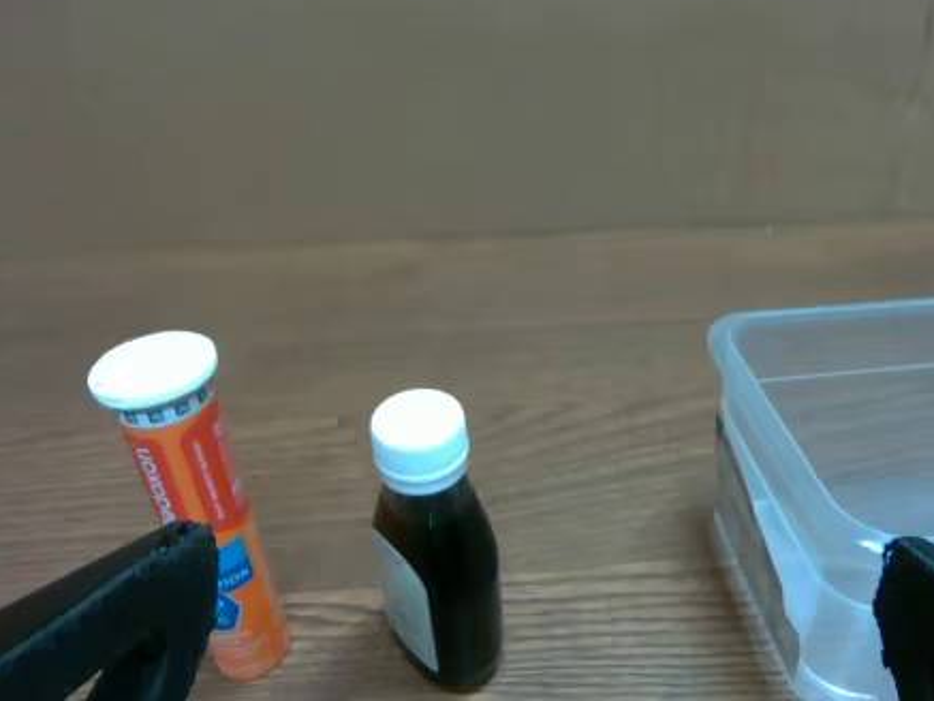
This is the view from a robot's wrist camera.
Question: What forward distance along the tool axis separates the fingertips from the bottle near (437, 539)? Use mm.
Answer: 96 mm ahead.

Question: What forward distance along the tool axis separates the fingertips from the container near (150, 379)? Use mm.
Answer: 97 mm ahead.

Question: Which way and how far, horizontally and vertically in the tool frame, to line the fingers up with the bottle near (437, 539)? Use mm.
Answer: The in-plane displacement from the gripper axis to the bottle near (437, 539) amounts to 34 mm to the left and 88 mm down.

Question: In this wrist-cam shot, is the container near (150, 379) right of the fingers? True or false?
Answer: false

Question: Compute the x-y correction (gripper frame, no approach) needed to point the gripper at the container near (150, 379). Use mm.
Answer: It's 111 mm to the left and 29 mm down in the gripper's frame.

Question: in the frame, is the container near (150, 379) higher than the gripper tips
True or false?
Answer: True.

